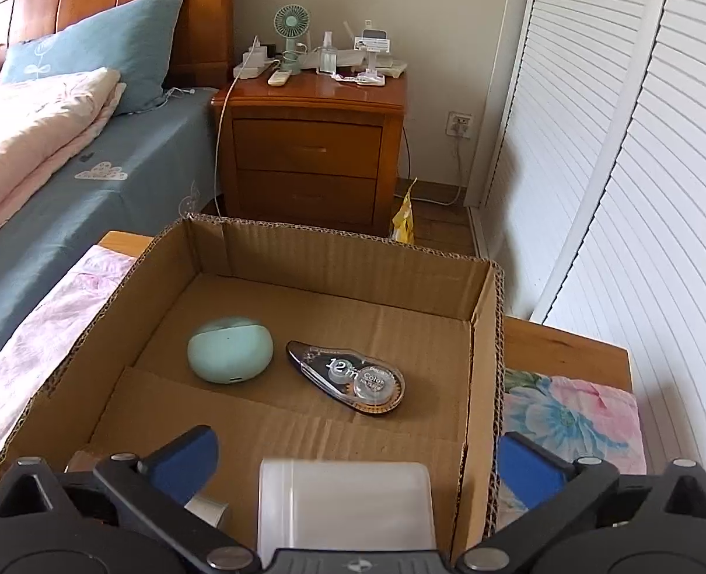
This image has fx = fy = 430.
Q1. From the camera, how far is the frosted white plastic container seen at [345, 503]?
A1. 7.4 in.

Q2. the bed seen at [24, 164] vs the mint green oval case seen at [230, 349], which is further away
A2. The bed.

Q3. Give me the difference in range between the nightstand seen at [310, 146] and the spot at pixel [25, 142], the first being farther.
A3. 15.2 in.

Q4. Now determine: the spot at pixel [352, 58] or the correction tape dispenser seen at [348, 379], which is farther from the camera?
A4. The spot at pixel [352, 58].

